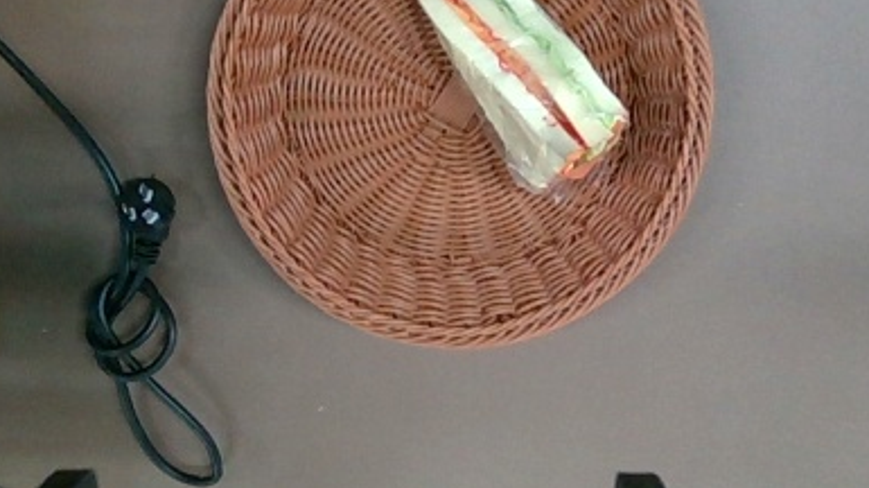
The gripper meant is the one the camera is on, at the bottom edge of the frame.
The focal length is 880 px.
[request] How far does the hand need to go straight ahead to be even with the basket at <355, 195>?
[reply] Approx. 0.404 metres.
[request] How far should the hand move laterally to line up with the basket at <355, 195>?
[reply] Something like 0.032 metres to the left.
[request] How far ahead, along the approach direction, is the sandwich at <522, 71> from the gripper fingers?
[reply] About 0.311 metres, forward only.
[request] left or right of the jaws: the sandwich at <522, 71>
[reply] The sandwich at <522, 71>? right.
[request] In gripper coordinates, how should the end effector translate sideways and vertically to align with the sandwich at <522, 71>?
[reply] Shift 0.063 metres to the right and 0.072 metres up.
